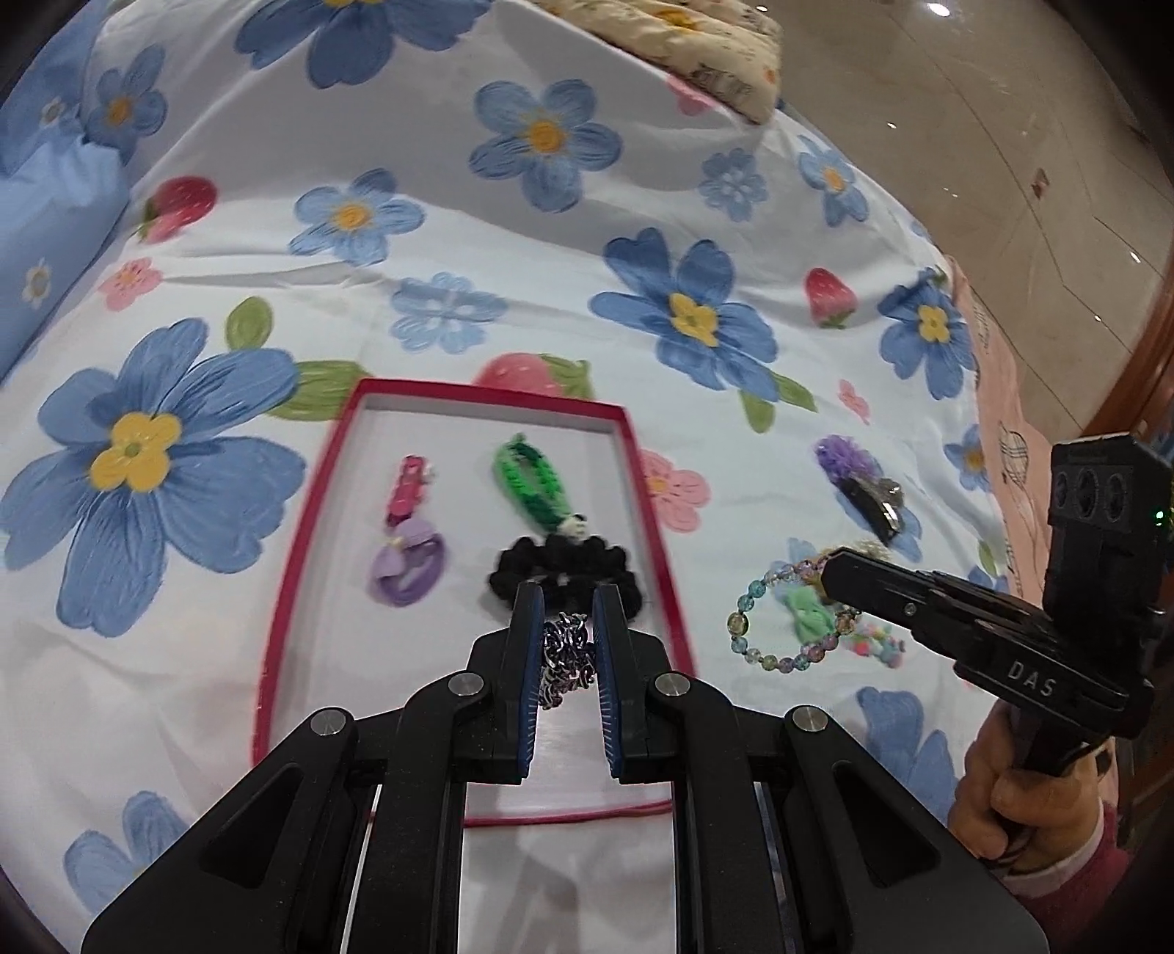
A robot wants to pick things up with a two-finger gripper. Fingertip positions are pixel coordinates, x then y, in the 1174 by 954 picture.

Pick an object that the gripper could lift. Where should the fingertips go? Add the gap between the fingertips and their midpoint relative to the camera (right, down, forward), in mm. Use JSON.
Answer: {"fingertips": [[745, 571], [772, 602]], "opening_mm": 32, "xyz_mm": [142, 77, 304]}

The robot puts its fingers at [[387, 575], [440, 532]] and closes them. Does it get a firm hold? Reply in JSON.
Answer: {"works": false, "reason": "finger_hits_object"}

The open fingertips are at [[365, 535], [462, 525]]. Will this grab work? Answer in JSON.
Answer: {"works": true}

